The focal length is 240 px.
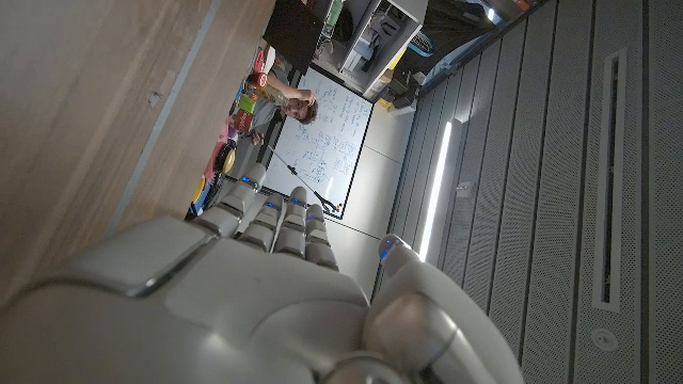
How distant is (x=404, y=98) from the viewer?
8.277ft

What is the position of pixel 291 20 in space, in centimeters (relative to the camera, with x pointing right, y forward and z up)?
(-15.1, 79.0, 54.6)

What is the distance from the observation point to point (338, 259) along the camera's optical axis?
96.34 inches

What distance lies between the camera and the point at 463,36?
208.1 cm

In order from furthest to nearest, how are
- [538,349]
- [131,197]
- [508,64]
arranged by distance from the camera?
[508,64], [538,349], [131,197]

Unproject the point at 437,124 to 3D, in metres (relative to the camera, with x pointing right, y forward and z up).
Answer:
(1.058, 2.501, 0.718)

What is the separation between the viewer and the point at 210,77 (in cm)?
36.9

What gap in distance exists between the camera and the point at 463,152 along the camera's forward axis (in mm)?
2028

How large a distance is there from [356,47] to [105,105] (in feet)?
7.70

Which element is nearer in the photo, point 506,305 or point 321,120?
point 506,305

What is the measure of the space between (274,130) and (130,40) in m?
2.02

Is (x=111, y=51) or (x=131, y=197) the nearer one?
(x=111, y=51)

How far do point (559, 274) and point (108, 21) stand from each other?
65.34 inches

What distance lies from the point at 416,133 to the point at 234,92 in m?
2.60

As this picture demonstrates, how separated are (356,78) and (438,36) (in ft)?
2.67

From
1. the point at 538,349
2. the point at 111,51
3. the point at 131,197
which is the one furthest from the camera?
the point at 538,349

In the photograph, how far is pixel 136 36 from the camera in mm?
190

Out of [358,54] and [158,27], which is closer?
[158,27]

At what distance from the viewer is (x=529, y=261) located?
1.30 metres

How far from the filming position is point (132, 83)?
20.6 centimetres

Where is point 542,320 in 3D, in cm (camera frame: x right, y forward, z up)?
(100.9, 116.0, -55.7)

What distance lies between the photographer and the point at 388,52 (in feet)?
6.83

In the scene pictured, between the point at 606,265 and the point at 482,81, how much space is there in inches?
63.60
